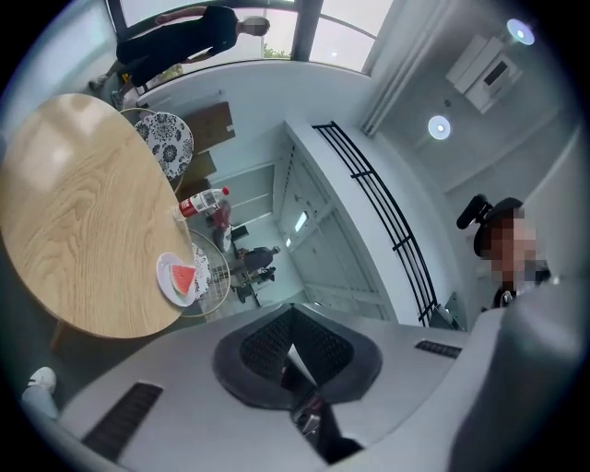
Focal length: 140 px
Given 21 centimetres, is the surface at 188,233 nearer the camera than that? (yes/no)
no
